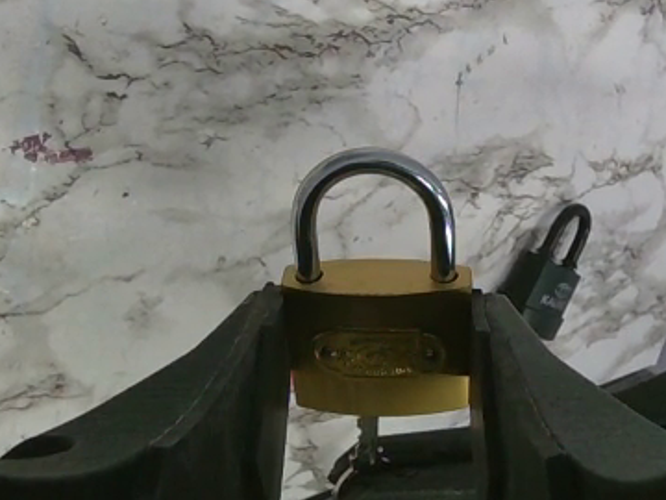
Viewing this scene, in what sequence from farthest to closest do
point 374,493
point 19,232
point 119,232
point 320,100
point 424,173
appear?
point 320,100 > point 119,232 > point 19,232 > point 374,493 > point 424,173

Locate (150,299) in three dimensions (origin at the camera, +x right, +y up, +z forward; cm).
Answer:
(-7.1, -1.9, 29.9)

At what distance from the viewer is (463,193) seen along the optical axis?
15.25 inches

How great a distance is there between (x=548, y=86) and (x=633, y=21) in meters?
0.079

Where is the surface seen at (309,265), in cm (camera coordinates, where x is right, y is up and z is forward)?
(-0.4, -0.3, 13.9)

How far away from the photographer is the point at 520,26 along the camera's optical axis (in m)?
0.354

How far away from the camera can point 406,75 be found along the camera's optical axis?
32.3 centimetres

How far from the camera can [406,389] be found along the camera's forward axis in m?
0.145

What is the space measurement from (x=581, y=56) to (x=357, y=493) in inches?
12.32

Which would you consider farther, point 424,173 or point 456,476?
point 456,476

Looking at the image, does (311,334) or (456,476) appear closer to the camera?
(311,334)

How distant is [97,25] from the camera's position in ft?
0.776

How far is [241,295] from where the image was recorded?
0.326 metres

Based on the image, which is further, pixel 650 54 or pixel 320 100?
pixel 650 54

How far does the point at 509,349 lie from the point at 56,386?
0.755ft

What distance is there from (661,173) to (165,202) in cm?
39.1

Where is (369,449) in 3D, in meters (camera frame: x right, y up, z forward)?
(0.009, -0.046, 0.170)

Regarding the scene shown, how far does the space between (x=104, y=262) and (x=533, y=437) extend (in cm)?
22.9

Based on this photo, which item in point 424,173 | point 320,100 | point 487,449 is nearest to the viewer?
point 487,449

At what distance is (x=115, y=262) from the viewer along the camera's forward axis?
0.922 ft

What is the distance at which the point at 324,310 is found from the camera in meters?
0.139

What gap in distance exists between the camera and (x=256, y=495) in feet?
0.351
